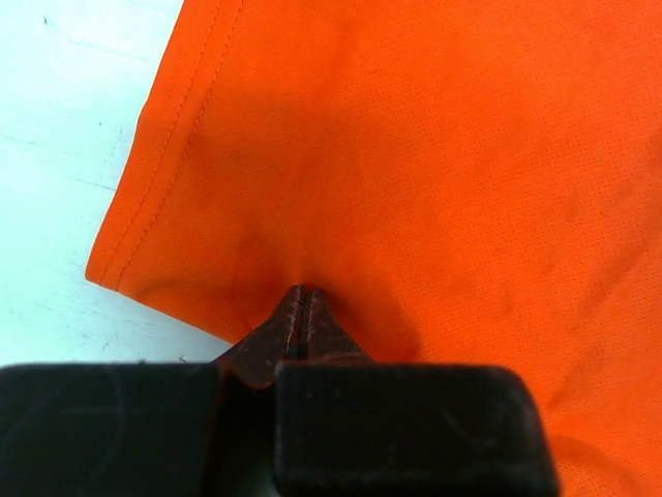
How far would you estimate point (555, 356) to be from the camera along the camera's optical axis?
14.5cm

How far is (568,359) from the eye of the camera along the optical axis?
0.144 metres

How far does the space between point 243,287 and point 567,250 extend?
0.382 ft

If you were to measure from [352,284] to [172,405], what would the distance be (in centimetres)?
11.8

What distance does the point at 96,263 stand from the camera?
0.508ft

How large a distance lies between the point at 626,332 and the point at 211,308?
5.88 inches

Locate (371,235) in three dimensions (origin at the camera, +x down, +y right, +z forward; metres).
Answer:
(-0.006, 0.017, 0.146)

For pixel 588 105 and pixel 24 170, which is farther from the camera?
pixel 24 170

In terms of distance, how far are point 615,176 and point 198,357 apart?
16.4cm

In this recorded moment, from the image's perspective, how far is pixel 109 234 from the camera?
0.153 metres

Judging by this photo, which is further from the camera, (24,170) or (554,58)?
(24,170)

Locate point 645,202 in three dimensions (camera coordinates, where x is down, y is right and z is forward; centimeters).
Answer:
(-1.7, 10.8, 13.5)

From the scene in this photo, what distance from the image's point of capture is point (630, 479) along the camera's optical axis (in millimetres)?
148

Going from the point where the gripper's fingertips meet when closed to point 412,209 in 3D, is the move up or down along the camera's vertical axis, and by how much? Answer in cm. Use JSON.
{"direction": "up", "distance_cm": 3.2}

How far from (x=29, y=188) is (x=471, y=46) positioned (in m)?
0.169

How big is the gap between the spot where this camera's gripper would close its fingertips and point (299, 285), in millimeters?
7

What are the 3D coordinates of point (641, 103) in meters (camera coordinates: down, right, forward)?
(-0.048, 0.103, 0.130)

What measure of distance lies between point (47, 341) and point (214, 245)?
8.5 cm

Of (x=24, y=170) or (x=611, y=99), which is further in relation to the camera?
(x=24, y=170)

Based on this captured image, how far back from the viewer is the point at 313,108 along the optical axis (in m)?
0.140

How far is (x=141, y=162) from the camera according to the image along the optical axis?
0.483 feet

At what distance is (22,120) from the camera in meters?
0.150

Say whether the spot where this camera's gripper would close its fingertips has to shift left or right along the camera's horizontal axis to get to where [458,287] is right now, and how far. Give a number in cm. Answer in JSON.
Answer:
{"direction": "right", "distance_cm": 5.4}

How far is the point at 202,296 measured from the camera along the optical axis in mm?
154

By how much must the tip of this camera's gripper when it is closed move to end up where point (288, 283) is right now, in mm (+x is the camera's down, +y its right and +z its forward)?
(-5, -8, 2)
